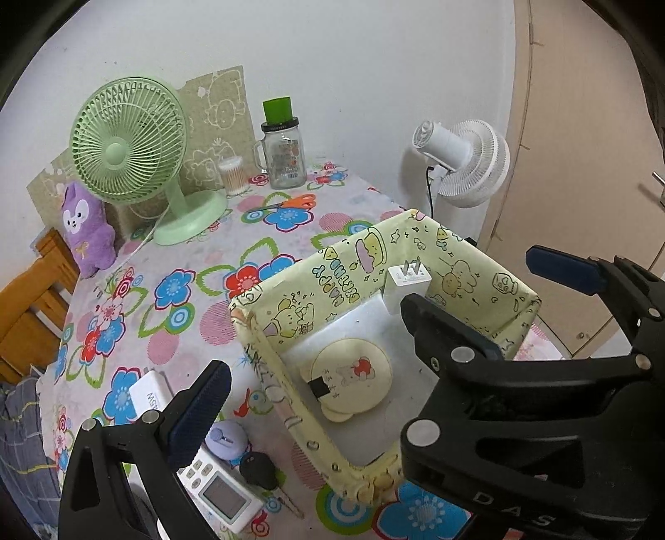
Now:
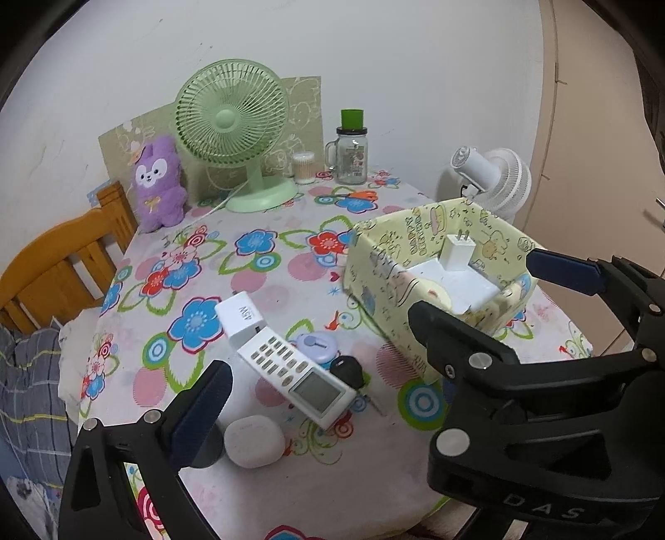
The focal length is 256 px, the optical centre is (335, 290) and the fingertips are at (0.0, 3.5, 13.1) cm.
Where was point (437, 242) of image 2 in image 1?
[376, 279]
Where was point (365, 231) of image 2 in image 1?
[246, 307]
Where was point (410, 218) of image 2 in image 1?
[320, 267]
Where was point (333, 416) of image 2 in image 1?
[245, 520]
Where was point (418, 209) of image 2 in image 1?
[334, 248]
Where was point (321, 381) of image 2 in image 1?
[226, 488]
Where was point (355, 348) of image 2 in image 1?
[269, 439]
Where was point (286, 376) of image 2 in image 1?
[195, 479]
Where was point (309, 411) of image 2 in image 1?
[219, 516]
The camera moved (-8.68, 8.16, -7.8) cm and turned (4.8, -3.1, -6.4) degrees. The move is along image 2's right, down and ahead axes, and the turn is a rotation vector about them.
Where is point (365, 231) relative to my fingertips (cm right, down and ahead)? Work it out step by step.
Match in image 1: (246, 307)
Lens distortion: small
With the camera's turn undone = (246, 307) rotated by (-4.8, 3.1, 6.4) degrees = (258, 319)
Parallax in x = 258 − 365 = -107 px
Pixels from centre = 258 − 335 = -77 px
Depth = (focal length × move right − pixels from centre × move ahead) ÷ parallax = (256 × (-8.68) − (-77) × (-7.8)) ÷ (-107) = (-2222.08 − 600.6) ÷ (-107) = -2822.68 ÷ (-107) = 26.4 cm
Right of the camera ≈ 3.2 cm
Down from the camera ≈ -6.2 cm
From the fingertips = (right, down, depth) − fingertips = (3.2, -6.2, 26.4) − (0.0, 3.5, 13.1) = (3.2, -9.7, 13.3) cm
Would the fingertips close on that exact spot? no
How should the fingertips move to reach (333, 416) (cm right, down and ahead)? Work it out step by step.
Match in image 1: (245, 520)
Lens distortion: too large to triangulate
Depth by eye ≈ 19.6 cm
Right of the camera ≈ -0.1 cm
Down from the camera ≈ 10.6 cm
From the fingertips = (right, down, depth) − fingertips = (-0.1, 10.6, 19.6) − (0.0, 3.5, 13.1) = (-0.1, 7.1, 6.5) cm
Would the fingertips close on that exact spot? no
